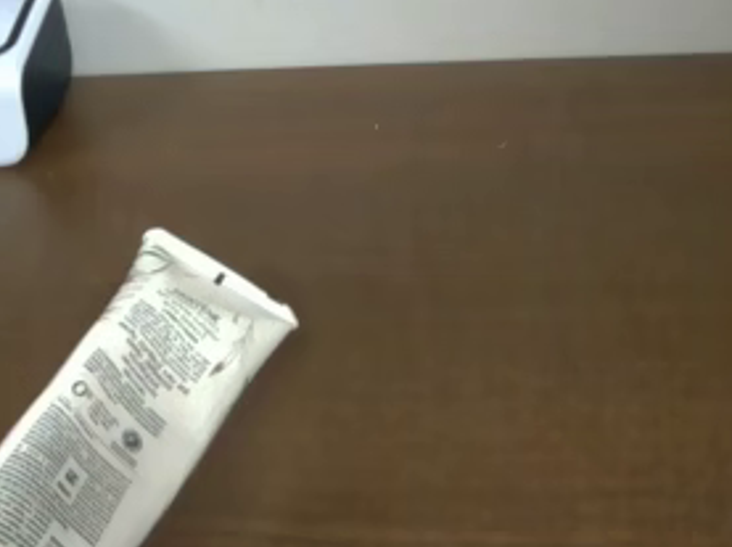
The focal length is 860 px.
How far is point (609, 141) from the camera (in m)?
0.514
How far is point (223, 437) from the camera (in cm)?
32.6
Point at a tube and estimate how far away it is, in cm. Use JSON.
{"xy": [56, 508], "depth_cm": 25.4}
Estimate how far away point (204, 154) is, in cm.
53.0
